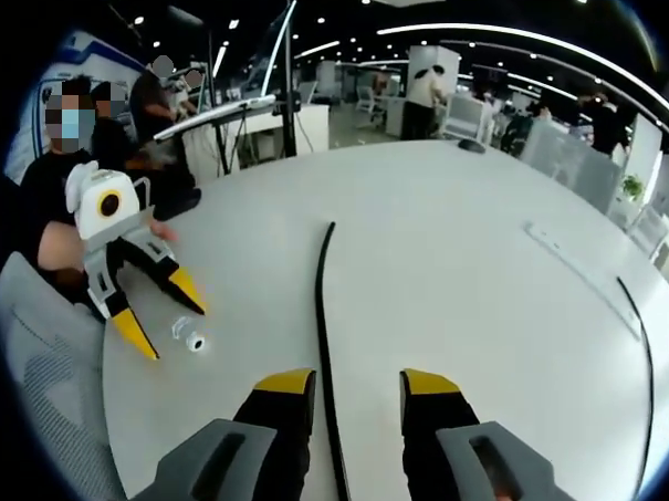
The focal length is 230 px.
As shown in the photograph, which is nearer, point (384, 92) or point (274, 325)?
point (274, 325)

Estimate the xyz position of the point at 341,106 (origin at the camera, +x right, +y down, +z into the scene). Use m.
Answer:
(0.105, -3.267, 4.616)

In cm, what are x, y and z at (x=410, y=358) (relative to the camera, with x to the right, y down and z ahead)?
(5.6, 8.0, 15.3)

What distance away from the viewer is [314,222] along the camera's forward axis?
0.292 metres

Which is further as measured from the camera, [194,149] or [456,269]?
[194,149]

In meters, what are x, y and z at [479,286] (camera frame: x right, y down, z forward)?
(0.146, 0.036, 0.203)

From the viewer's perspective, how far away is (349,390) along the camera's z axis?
0.138m

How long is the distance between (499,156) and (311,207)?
0.767 metres

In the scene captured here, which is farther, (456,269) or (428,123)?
(428,123)

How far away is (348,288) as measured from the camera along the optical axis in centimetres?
20.9

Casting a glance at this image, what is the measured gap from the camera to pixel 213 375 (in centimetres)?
14.3

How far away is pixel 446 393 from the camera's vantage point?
7.5 centimetres

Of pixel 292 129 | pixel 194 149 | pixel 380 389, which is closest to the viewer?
pixel 380 389

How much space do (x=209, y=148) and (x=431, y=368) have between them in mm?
1789

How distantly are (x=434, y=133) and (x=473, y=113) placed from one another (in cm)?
80.0

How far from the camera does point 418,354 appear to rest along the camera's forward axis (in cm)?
15.6

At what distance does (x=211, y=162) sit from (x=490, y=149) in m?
1.701

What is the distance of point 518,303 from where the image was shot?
0.181m

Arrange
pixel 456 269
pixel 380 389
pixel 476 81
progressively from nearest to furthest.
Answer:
pixel 380 389
pixel 456 269
pixel 476 81

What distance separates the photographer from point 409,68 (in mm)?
4083

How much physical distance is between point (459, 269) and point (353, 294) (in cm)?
11.8

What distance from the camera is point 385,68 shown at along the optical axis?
4.268m

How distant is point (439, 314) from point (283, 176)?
1.176 feet
